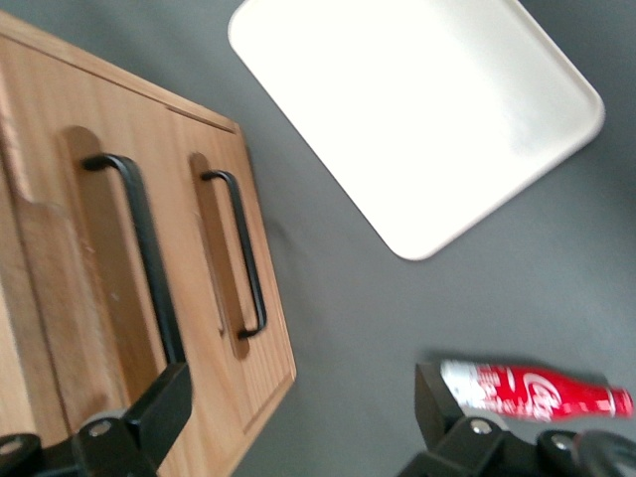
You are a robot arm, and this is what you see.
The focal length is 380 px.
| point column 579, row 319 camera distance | 16.9 in. |
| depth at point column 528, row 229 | 17.1 in. |
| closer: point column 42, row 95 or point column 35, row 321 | Point column 35, row 321. |
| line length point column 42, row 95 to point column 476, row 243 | 16.6 in. |
